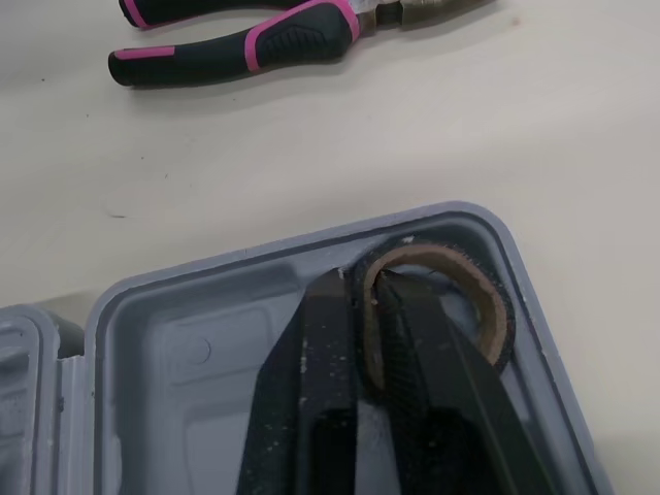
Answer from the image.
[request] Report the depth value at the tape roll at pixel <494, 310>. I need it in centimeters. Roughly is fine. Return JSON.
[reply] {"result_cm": 10}
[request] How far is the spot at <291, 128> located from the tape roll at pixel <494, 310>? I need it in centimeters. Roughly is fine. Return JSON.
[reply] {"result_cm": 10}
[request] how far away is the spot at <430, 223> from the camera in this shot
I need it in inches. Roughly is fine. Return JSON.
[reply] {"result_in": 4}
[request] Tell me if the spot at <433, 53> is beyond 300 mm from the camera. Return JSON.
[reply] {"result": false}
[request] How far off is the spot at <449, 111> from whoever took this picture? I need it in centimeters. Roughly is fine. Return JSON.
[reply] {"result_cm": 14}
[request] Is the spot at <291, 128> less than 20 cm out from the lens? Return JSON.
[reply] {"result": true}
